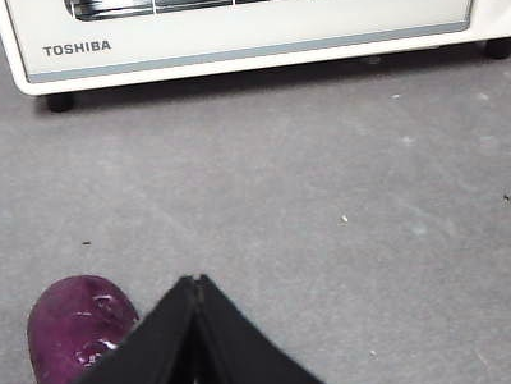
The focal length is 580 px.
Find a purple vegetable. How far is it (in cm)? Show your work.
Location: (83, 316)
Edge pixels: (30, 358), (118, 288)
Size in the image = sqrt((118 - 30)**2 + (358 - 288)**2) = 112 px
Real size ~ 4.0 cm
Distance from the camera = focal length * real size / size in the image = 580 * 4.0 / 112 = 20.7 cm
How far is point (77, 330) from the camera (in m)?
0.205
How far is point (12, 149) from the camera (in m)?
0.381
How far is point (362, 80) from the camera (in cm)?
41.4
